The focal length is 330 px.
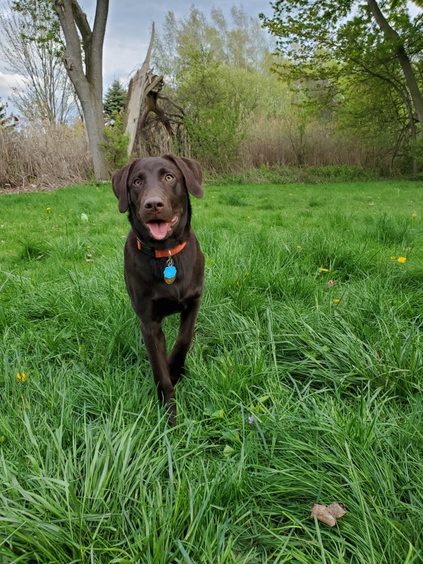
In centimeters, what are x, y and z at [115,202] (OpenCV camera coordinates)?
(-223, -186, 774)

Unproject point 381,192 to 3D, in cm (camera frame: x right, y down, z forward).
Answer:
(511, -270, 1002)

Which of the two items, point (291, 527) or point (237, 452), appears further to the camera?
point (237, 452)

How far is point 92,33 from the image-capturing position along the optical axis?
11.3 metres

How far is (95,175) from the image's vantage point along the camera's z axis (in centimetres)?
1217

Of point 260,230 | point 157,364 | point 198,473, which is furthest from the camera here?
point 260,230

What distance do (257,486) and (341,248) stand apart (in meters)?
2.49

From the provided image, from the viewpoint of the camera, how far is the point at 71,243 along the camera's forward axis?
4.06 m

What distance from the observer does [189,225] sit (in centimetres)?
202

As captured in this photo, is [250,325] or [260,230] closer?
[250,325]

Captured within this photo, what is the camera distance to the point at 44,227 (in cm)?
559

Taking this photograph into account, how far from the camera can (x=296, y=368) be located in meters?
1.75

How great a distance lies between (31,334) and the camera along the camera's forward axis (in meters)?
2.16

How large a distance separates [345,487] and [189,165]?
189 cm

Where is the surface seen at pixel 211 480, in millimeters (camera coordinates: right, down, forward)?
(0, 699, 1170)

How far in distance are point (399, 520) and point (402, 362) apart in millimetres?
785

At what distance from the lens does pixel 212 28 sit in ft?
96.9

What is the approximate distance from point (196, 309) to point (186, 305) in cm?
8

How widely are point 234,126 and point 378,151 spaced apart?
7216 mm

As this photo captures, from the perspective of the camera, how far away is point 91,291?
103 inches

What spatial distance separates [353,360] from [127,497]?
1.23 m

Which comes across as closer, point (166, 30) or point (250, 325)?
point (250, 325)

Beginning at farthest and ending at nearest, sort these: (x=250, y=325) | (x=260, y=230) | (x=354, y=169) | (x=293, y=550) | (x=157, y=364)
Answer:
(x=354, y=169) > (x=260, y=230) > (x=250, y=325) > (x=157, y=364) > (x=293, y=550)
